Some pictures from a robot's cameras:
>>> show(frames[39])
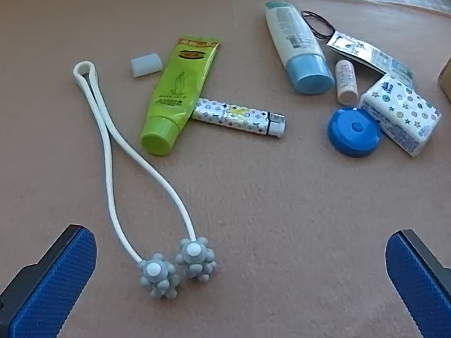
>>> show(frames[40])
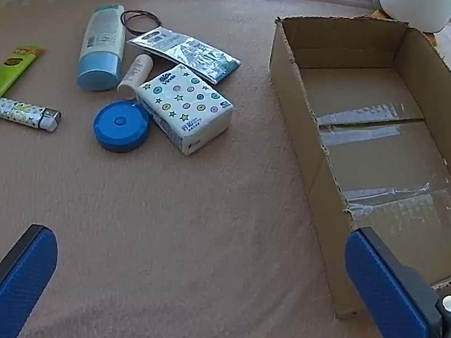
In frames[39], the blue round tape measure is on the right.
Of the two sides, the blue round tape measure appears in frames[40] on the left.
